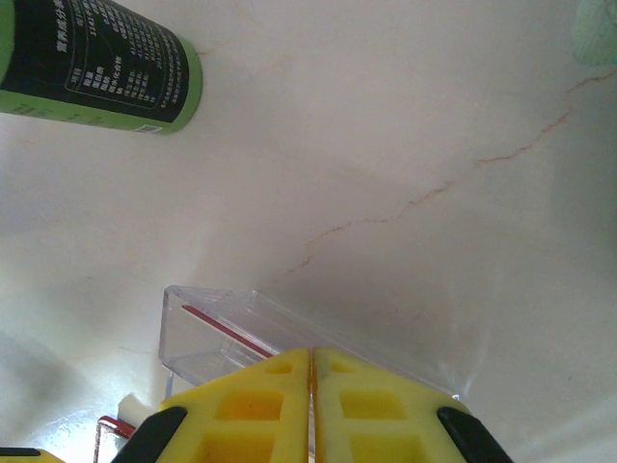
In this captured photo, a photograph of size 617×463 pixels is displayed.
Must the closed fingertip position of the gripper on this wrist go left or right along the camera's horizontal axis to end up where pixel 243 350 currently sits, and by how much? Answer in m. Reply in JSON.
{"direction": "left", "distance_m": 0.031}

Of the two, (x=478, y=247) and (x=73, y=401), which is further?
(x=73, y=401)

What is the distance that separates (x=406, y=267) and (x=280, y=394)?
9.5 cm

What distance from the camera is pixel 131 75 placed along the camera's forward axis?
0.142 meters

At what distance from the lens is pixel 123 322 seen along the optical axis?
219 millimetres

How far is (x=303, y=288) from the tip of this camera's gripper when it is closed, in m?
0.077

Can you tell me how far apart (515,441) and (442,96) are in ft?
0.436

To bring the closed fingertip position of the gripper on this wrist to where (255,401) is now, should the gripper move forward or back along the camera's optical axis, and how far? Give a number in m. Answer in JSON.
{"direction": "back", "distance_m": 0.023}

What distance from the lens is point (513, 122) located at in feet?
0.429

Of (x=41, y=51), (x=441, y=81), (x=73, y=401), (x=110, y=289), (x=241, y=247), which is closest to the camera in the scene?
(x=41, y=51)

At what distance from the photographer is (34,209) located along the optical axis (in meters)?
0.239

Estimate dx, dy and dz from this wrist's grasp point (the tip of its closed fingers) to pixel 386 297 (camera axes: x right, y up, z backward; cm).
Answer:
(3.1, 0.6, -6.2)

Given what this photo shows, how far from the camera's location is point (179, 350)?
19.7 centimetres

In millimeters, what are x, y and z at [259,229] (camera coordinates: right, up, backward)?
(-22, 1, -176)

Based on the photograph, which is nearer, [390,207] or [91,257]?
[390,207]

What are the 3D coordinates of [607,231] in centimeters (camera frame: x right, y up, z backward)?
(9.9, 0.0, -12.4)

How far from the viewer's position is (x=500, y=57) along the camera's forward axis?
13.0cm

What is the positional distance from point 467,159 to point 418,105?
0.027m

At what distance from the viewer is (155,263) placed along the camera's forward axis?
204mm

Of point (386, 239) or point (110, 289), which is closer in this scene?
point (386, 239)

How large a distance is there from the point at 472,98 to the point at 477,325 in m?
0.084

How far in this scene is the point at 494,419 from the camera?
14.5 centimetres

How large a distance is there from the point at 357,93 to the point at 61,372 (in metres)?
0.255

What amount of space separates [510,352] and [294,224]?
0.324 feet

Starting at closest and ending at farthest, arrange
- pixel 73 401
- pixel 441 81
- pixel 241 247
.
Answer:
1. pixel 441 81
2. pixel 241 247
3. pixel 73 401

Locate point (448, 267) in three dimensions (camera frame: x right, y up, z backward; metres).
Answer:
(0.054, -0.014, -0.145)

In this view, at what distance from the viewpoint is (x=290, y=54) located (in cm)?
16.0
